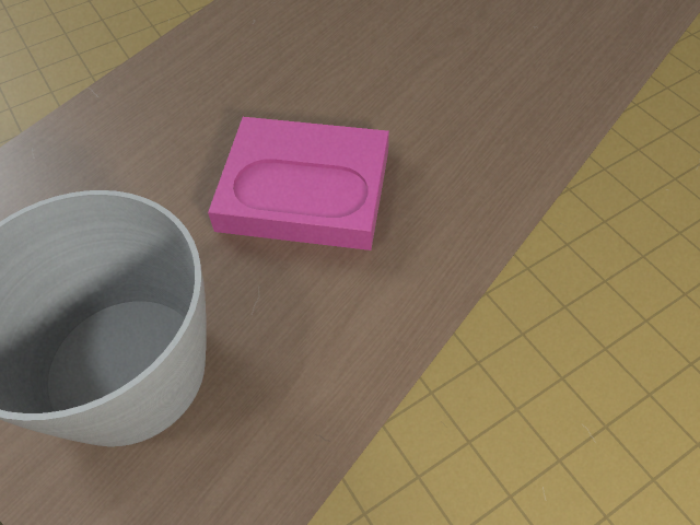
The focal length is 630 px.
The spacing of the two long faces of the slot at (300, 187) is 4 cm.
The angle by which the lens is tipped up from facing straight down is 34°.
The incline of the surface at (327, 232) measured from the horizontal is 90°.
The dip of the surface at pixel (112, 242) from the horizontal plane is 79°.
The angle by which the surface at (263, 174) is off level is 0°.
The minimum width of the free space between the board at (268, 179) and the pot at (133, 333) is 5 cm.
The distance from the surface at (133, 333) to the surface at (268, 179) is 12 cm.
